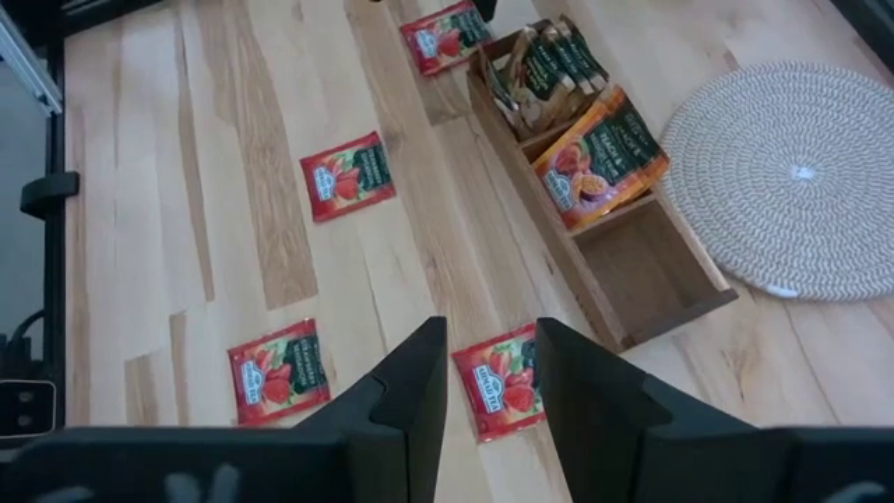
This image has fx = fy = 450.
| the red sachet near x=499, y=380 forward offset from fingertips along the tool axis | 18 centimetres |
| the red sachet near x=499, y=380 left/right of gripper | right |
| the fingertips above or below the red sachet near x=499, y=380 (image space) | above |
